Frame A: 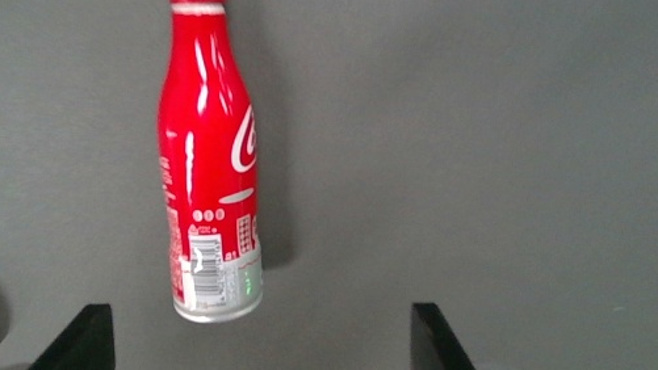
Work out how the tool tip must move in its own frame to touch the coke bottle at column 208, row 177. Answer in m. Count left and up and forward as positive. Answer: [+0.03, +0.02, +0.10]
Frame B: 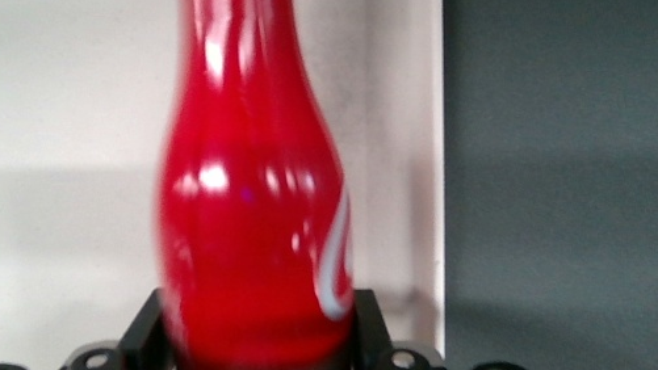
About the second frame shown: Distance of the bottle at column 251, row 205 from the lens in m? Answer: 0.12
